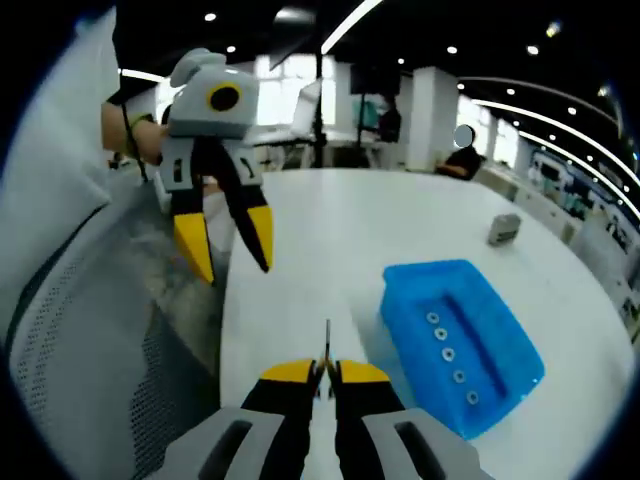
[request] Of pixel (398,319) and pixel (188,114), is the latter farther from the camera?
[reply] No.
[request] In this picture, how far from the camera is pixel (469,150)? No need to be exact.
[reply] 59 inches.
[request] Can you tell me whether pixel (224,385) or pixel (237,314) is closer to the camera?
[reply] Pixel (224,385).
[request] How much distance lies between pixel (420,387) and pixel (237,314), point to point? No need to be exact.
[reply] 8 inches.
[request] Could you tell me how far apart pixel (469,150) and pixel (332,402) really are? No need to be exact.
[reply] 90 inches.
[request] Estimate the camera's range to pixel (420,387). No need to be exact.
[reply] 5 inches.
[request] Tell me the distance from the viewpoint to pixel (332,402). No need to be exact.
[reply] 6 inches.
